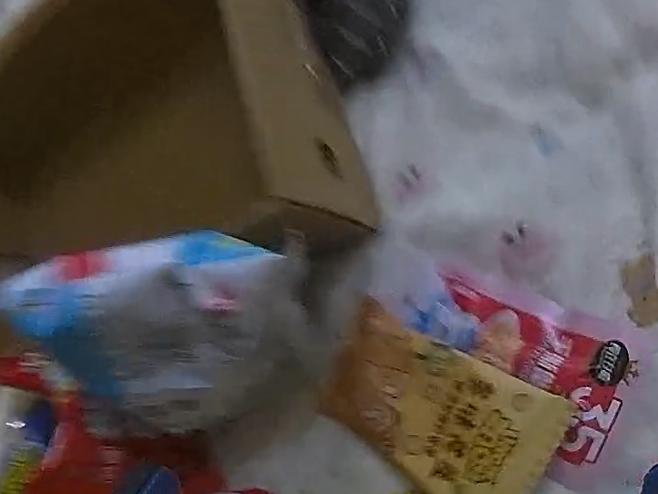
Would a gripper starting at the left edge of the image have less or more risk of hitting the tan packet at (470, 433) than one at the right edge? less
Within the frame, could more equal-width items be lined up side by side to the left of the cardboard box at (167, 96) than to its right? no
